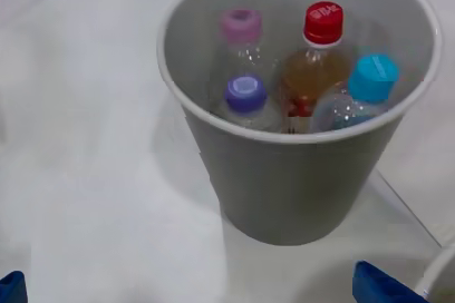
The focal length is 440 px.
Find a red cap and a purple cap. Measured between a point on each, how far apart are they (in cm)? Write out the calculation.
Red cap: at (320, 22), depth ≈ 34.9 cm
Purple cap: at (242, 94), depth ≈ 33.1 cm
Offset across the image ≈ 8.8 cm
Depth offset = 34.9 - 33.1 = 1.8 cm
Distance = sqrt(offset across the image^2 + depth offset^2) = sqrt(8.8^2 + 1.8^2) = 9.0 cm
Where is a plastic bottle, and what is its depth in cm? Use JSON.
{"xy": [369, 89], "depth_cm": 30.6}
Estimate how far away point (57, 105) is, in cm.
64.4
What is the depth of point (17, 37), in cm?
75.4
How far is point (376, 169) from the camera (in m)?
0.507
